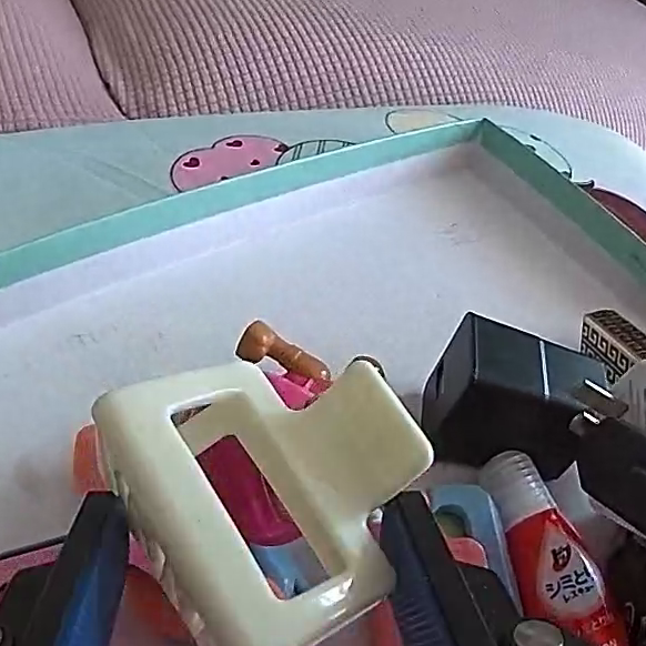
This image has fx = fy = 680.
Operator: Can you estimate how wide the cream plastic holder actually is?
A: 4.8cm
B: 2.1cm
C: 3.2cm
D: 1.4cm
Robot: A
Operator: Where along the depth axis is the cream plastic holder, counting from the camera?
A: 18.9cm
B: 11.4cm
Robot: B
